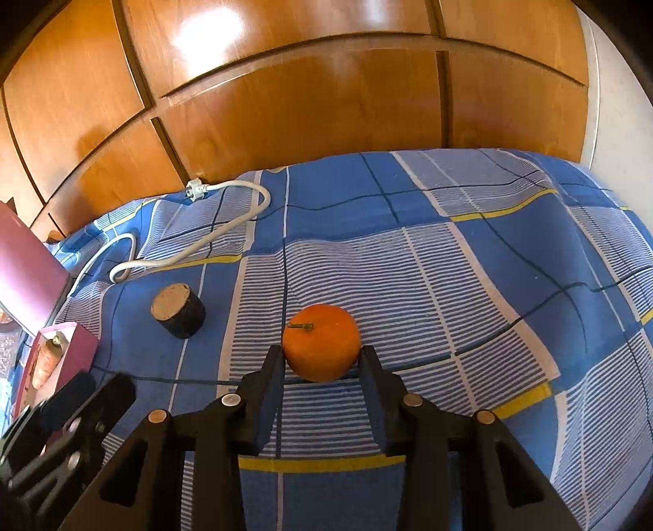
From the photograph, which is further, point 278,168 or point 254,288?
point 278,168

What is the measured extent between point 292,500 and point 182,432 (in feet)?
0.218

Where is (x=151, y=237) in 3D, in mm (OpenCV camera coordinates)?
(-221, -63, 269)

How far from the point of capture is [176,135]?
0.862 ft

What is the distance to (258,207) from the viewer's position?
0.235 metres

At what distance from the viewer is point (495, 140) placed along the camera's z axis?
275 millimetres

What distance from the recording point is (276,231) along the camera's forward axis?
0.698ft

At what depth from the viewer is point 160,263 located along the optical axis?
184 millimetres

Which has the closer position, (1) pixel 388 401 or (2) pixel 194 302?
(1) pixel 388 401

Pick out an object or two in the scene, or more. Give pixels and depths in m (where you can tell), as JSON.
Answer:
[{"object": "orange", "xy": [321, 347], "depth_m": 0.108}, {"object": "white wall", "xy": [612, 102]}]

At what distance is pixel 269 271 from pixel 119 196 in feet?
1.188

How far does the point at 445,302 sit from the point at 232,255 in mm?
172

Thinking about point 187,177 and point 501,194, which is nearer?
point 501,194

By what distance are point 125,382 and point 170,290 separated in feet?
0.266

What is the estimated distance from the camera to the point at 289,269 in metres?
0.183

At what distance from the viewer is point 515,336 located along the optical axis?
11.2 centimetres

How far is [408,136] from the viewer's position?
0.289m

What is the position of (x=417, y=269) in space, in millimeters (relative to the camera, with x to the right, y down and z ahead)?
(65, -10, 161)
